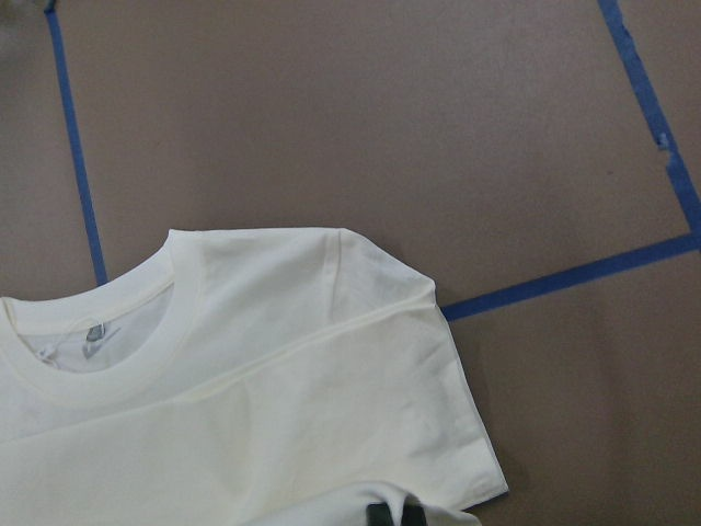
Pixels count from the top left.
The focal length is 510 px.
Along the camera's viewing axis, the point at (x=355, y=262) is 34 centimetres out.
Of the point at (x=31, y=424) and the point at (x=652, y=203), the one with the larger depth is the point at (x=31, y=424).
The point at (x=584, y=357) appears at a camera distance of 29 centimetres.
